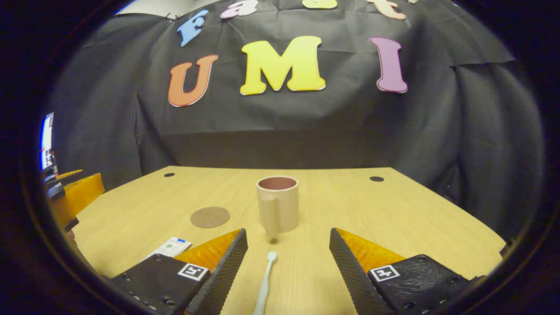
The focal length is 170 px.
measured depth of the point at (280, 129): 65.9 cm.
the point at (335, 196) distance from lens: 42.4 cm.
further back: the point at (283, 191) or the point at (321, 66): The point at (321, 66).
